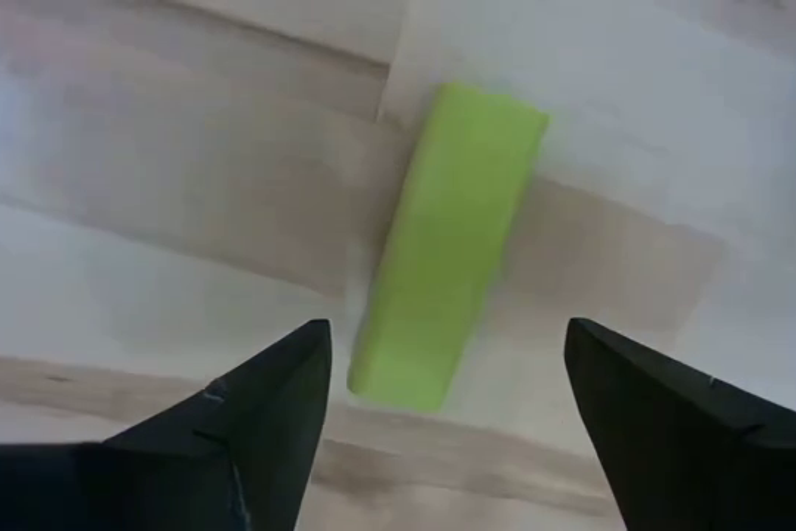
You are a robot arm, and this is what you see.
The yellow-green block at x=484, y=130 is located 4.7 cm from the end effector's fingertips.
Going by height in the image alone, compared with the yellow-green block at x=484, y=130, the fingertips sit lower.
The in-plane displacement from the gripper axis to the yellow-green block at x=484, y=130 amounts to 0.4 cm right and 4.6 cm up.
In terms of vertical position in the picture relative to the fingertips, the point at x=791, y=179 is further up.
